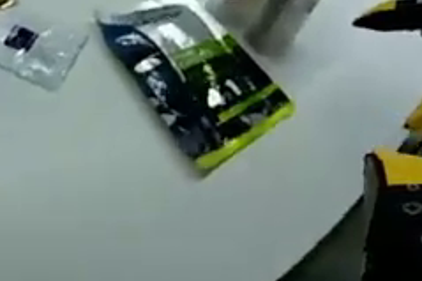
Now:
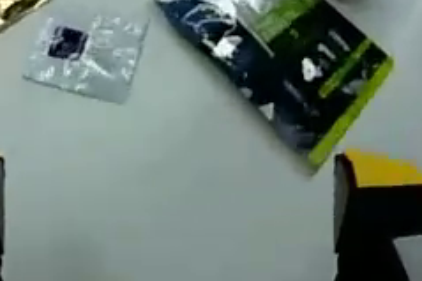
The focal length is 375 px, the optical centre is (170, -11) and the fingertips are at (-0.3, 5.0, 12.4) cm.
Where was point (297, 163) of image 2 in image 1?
[188, 167]
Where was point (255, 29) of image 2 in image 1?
[174, 58]
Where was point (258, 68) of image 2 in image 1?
[170, 88]
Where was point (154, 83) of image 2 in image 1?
[83, 82]
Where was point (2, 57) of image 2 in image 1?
out of view
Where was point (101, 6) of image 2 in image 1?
[54, 17]
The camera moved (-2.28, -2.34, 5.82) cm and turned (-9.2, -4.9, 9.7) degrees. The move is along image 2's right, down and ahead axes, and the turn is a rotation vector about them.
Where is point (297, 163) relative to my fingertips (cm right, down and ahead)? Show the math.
In image 1: (188, 167)
Lens distortion: too large to triangulate
Depth ≈ 19.2 cm
Right of the camera ≈ 7.4 cm
Down from the camera ≈ 10.1 cm
Offset = (right, down, depth) - fingertips = (7.4, 10.1, 19.2) - (-0.3, 5.0, 12.4) = (7.7, 5.1, 6.8) cm
Is that point where the fingertips would close? no
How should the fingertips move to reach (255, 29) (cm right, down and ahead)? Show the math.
In image 1: (174, 58)
Lens distortion: small
Corrected for the turn = (174, 58) rotated by (9.2, 4.9, -9.7) degrees = (212, -7)
Disparity in x = 212 - 255 = -43 px
Pixels from centre = 212 - 170 = 42 px
Depth = (focal length · move right - pixels from centre · move ahead) / disparity = (375 · (-2.28) - 42 · 5.82) / (-43) = (-855 - 244.44) / (-43) = -1099.44 / (-43) = 25.6 cm
Right of the camera = (x - centre x) · depth / focal length = (255 - 170) · 25.6 / 375 = 5.8 cm
Down from the camera = (y - centre y) · depth / focal length = (29 - (-11)) · 25.6 / 375 = 2.7 cm
Offset = (right, down, depth) - fingertips = (5.8, 2.7, 25.6) - (-0.3, 5.0, 12.4) = (6.1, -2.3, 13.2) cm
Is that point where the fingertips would close? no
